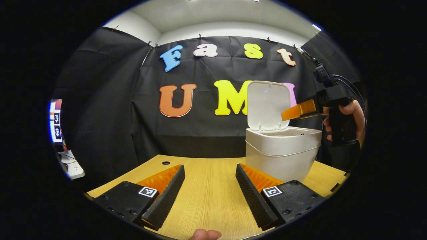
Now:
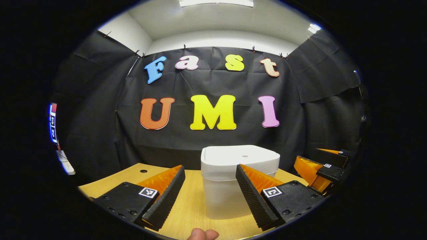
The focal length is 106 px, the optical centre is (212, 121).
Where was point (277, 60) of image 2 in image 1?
[292, 50]
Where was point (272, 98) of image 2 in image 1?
[292, 85]
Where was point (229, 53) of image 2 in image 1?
[246, 42]
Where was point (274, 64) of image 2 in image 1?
[290, 54]
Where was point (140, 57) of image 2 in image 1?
[153, 47]
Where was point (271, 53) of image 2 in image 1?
[285, 44]
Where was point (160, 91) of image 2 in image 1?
[180, 78]
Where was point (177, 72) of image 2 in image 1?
[196, 59]
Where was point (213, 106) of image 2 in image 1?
[238, 91]
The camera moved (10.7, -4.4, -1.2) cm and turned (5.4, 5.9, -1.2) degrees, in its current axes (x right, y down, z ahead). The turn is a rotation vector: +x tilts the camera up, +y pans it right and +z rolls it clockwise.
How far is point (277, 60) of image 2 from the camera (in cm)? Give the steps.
In image 1: (292, 50)
Lens distortion: too large to triangulate
Estimated depth ≈ 83.7 cm
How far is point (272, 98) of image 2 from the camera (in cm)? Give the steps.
In image 1: (292, 85)
Lens distortion: too large to triangulate
Estimated depth ≈ 78.0 cm
